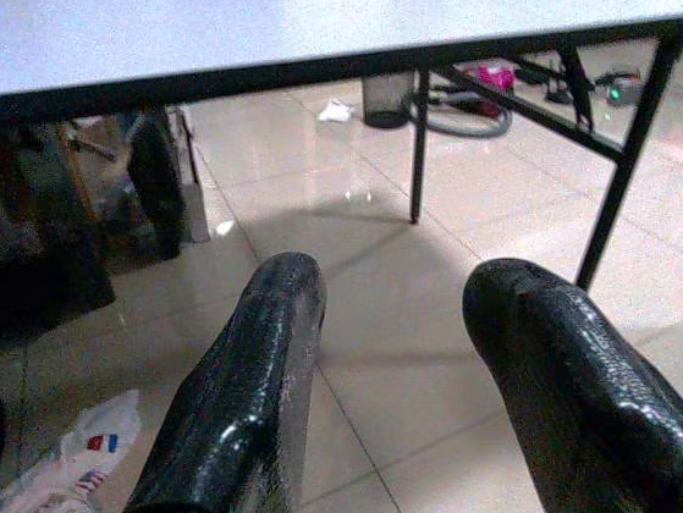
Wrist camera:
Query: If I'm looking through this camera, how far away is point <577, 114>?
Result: 79.7 centimetres.
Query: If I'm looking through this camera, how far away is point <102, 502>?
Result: 81.5 centimetres.
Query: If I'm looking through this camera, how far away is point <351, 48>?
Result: 41.7 centimetres.
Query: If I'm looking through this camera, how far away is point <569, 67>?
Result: 71.8 centimetres.
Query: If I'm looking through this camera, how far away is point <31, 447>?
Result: 88.9 centimetres.
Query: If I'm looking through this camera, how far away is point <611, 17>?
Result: 54.1 centimetres.
